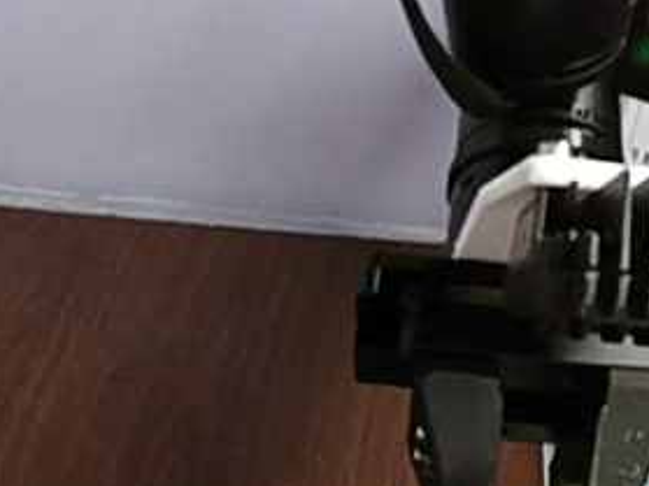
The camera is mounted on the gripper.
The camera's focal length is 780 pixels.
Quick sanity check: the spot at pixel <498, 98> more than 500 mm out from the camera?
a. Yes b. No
b. No
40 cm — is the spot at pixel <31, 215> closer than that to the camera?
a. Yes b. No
b. No
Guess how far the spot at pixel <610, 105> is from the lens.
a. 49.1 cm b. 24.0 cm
b. 24.0 cm
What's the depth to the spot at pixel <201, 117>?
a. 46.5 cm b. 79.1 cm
b. 79.1 cm
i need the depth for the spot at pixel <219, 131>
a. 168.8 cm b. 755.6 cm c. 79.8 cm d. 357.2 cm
c. 79.8 cm
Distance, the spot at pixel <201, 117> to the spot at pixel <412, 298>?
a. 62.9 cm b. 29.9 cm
a. 62.9 cm
